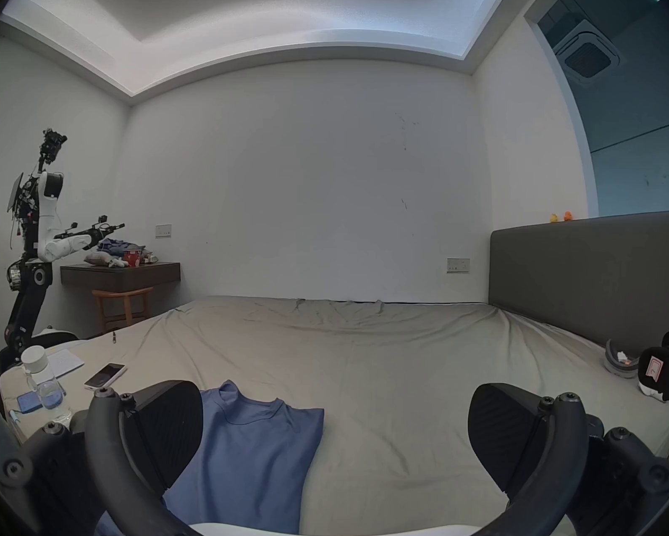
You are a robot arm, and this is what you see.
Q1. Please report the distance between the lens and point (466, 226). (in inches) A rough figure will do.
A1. 57 in

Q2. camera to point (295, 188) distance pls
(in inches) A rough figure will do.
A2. 59 in

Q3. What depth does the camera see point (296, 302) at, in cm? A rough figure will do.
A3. 144 cm

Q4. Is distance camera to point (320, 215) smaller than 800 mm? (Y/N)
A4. N

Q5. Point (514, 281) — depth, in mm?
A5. 1142 mm

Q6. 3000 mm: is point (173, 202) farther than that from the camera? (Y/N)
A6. N

